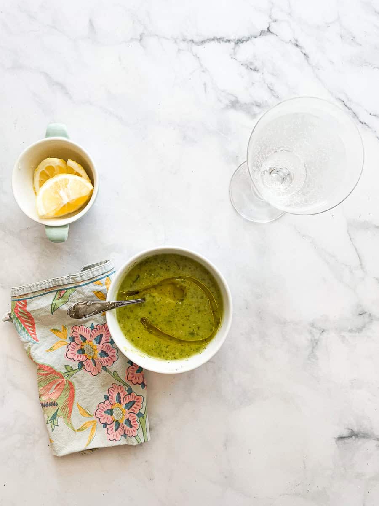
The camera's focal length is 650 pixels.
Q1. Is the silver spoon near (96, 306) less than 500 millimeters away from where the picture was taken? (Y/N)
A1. N

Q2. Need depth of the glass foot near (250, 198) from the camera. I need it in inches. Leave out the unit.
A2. 29.3

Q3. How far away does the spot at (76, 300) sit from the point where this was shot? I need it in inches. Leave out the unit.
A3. 28.0

